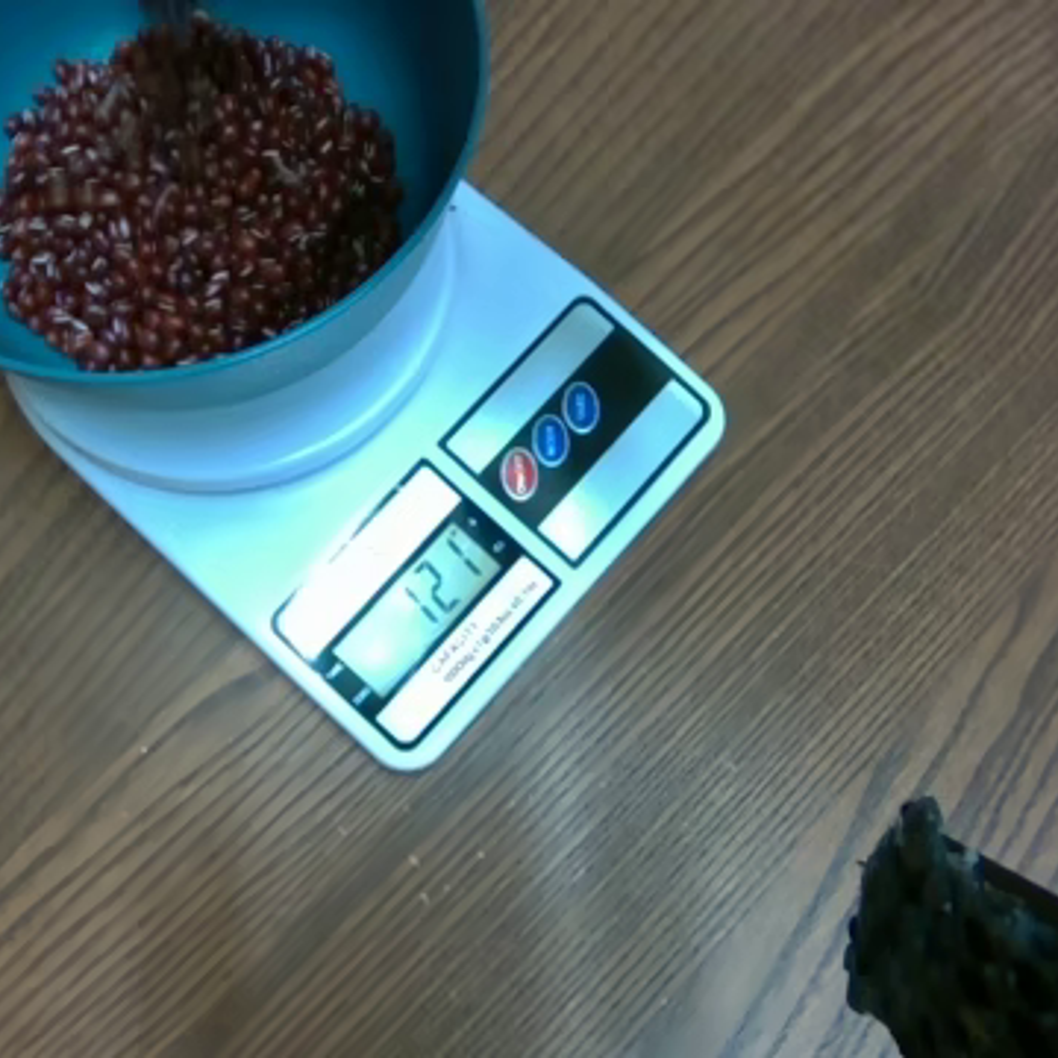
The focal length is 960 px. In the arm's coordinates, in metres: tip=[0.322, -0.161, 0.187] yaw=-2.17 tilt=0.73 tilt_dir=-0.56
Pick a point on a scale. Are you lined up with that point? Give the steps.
Scale: pixel (492, 545)
Going straight down, the gripper lands at: (442, 822)
Error right in the image ≈ 0.014 m
Error up in the image ≈ 0.079 m
Image right, in the arm's axes = (cos(yaw), sin(yaw)) = (cos(-2.17), sin(-2.17)) = (-0.564, -0.826)
Image up, in the arm's axes = (-sin(yaw), cos(yaw)) = (0.826, -0.564)
Move = error right × image right + error up × image up = 0.014 × (-0.564, -0.826) + 0.079 × (0.826, -0.564) = (0.057, -0.056) m
Goal = tip + move = (0.322, -0.161) + (0.057, -0.056) = (0.379, -0.217) m
Length of the move = √(0.057² + (-0.056)²) = 0.080 m
Lined up (within 0.02 m)? 0.080 ≥ 0.02, so no
